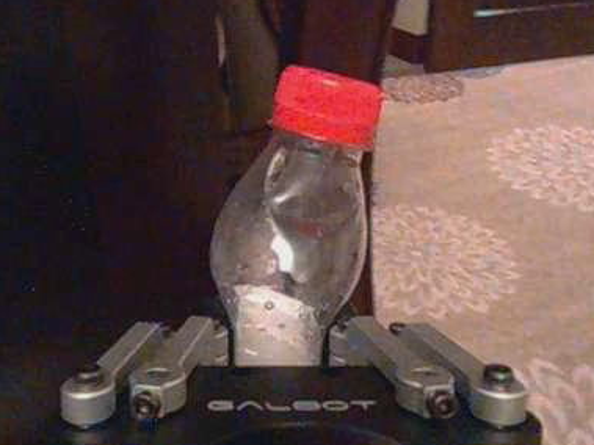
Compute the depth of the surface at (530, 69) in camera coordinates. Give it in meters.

About 1.937 m.

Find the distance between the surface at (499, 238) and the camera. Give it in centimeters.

113.4 cm.

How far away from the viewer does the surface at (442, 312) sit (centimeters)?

I'd say 96.0 cm.

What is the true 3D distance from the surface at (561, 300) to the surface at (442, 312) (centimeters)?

About 19.1 cm apart.

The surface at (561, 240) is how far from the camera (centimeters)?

The camera is 113.2 cm from the surface at (561, 240).

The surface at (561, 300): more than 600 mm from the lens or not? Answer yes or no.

yes

